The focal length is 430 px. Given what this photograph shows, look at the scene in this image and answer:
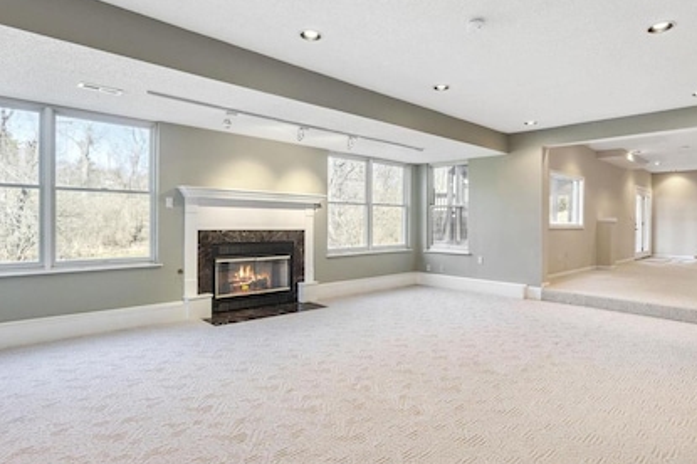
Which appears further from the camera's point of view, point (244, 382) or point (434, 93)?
point (434, 93)

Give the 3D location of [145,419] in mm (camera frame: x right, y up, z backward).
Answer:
(-1216, -1143, -2801)

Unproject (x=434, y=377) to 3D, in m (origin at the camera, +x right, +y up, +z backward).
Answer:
(0.69, -1.13, -3.30)

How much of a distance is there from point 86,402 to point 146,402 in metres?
0.40

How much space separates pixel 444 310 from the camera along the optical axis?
18.6ft

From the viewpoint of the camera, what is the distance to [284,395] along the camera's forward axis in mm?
3064

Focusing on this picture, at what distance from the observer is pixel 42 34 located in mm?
2831

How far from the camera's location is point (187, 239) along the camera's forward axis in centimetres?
544

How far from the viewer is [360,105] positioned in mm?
4484

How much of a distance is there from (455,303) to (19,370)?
188 inches

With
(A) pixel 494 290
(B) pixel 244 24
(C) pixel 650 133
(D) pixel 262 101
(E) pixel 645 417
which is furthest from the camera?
(A) pixel 494 290

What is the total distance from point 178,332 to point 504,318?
3.75 metres

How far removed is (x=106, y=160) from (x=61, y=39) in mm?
2347

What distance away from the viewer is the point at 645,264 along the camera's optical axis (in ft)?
30.0

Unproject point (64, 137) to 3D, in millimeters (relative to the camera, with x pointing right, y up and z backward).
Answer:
(-2884, 987, -4780)

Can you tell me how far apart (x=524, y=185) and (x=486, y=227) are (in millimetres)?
956

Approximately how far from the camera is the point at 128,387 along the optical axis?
3320mm

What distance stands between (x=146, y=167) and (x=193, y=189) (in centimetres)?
56

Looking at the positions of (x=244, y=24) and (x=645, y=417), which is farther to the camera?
(x=244, y=24)

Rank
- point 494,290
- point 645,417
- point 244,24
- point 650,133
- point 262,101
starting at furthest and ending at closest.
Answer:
point 494,290
point 650,133
point 262,101
point 244,24
point 645,417

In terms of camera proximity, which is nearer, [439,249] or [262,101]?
[262,101]

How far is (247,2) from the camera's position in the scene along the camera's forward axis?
112 inches

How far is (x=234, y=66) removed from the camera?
11.8 feet
